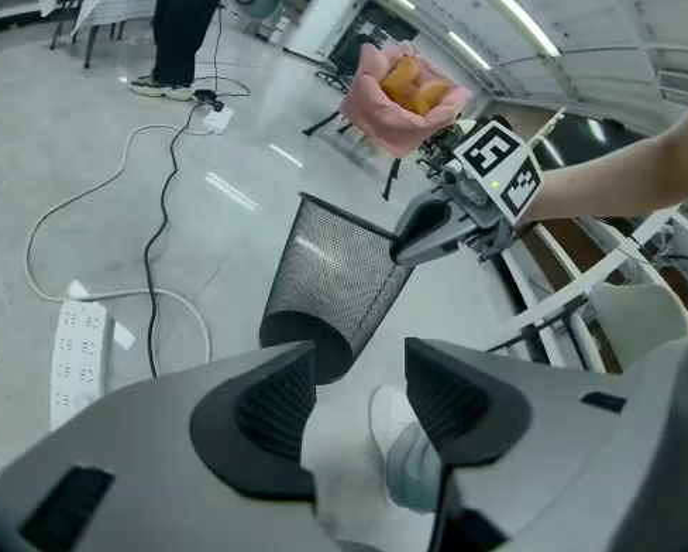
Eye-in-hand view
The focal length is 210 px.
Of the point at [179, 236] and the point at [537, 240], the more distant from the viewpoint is the point at [537, 240].
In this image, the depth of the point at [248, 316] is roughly 43.9 cm.
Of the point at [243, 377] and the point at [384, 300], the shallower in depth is the point at [243, 377].
